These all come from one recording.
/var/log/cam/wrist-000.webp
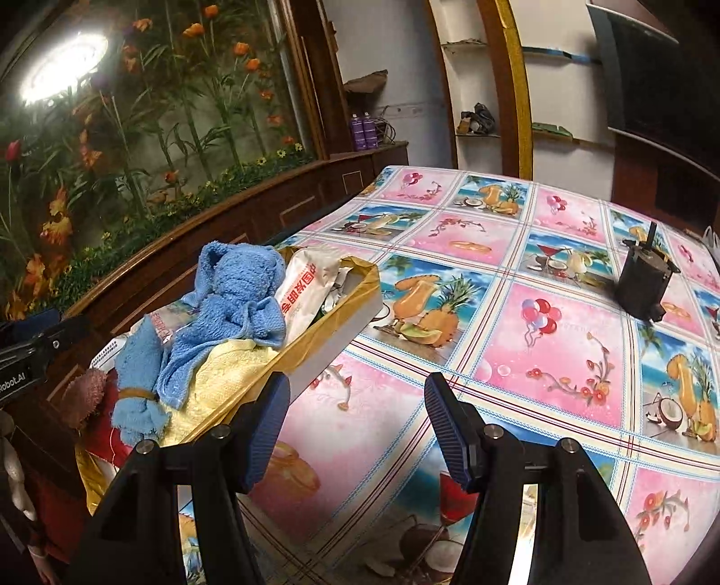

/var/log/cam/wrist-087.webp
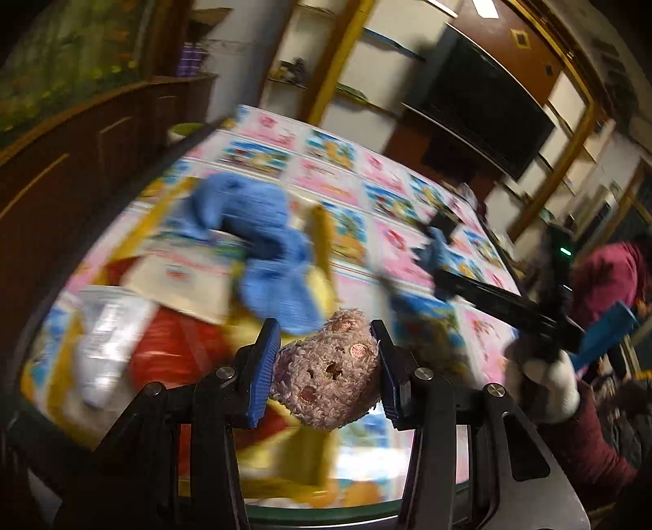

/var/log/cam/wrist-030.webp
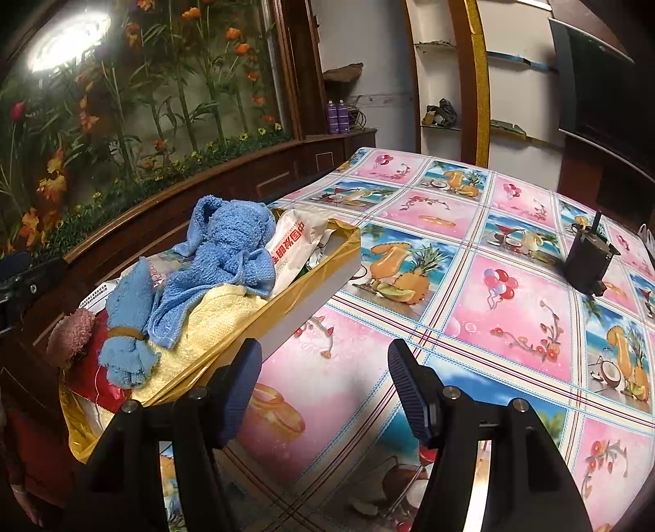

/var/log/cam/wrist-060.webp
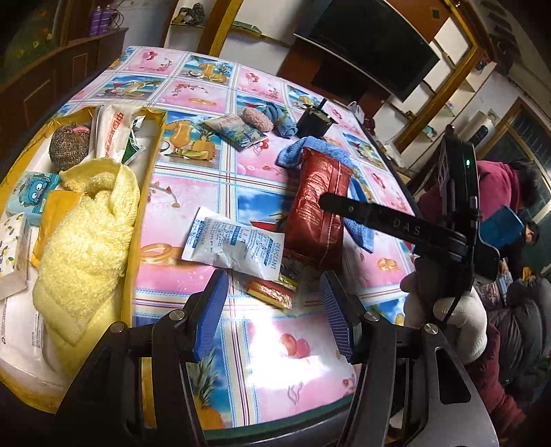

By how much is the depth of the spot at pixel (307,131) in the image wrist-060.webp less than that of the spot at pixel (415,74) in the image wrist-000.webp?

0.821 m

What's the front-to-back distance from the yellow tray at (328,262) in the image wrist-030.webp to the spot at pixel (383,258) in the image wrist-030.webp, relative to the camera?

0.067 m

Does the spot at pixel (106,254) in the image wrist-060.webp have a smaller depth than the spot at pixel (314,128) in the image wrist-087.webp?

Yes

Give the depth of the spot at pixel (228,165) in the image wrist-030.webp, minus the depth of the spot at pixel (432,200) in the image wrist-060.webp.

0.263 m

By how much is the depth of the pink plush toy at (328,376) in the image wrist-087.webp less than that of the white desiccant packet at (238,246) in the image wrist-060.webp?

0.082 m

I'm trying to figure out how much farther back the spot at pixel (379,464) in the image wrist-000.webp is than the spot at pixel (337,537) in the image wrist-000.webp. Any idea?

0.033 m

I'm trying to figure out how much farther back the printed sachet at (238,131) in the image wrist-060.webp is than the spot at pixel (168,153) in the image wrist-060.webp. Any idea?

0.058 m

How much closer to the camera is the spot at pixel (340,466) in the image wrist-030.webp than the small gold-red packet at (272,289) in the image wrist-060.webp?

0.069 m

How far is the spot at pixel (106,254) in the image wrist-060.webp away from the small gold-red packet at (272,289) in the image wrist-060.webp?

0.135 m

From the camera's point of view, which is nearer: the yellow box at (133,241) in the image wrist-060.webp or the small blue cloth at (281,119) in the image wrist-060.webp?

The yellow box

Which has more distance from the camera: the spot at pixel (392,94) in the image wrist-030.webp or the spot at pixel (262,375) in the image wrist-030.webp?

The spot at pixel (392,94) in the image wrist-030.webp

